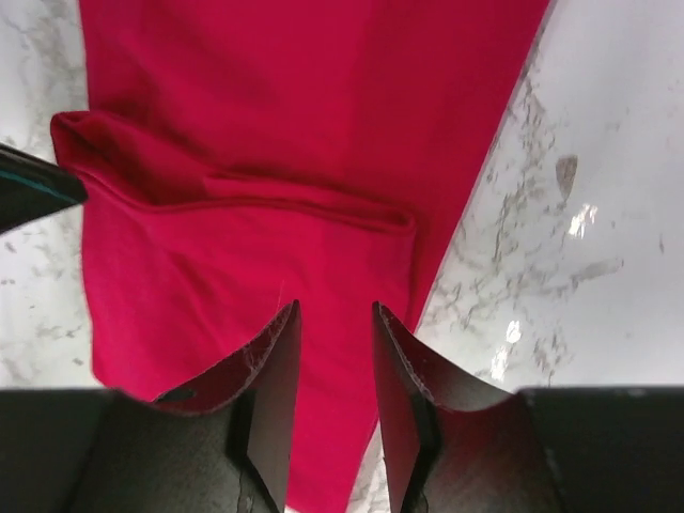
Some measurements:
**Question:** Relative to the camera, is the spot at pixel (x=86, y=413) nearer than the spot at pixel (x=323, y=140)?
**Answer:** yes

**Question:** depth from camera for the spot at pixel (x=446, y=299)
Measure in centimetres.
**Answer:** 19 centimetres

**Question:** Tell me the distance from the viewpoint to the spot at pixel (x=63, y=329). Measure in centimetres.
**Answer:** 33 centimetres

